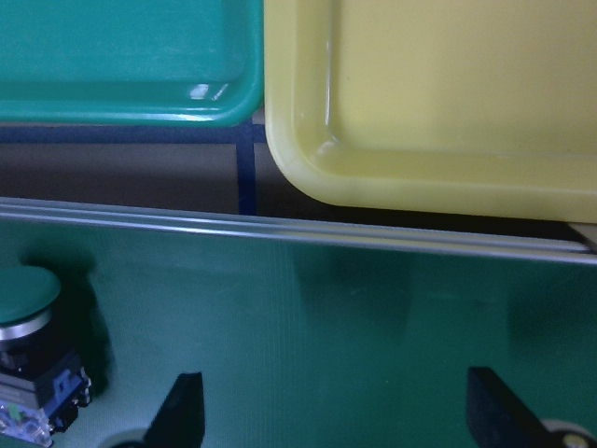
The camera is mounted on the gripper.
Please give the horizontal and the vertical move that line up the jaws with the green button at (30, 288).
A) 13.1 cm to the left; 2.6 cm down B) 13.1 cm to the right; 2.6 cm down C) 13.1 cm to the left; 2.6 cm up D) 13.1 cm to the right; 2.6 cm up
C) 13.1 cm to the left; 2.6 cm up
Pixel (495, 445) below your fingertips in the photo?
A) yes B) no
A) yes
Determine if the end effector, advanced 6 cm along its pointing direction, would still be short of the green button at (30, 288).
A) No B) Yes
A) No
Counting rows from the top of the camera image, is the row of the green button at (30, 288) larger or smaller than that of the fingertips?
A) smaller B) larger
A) smaller
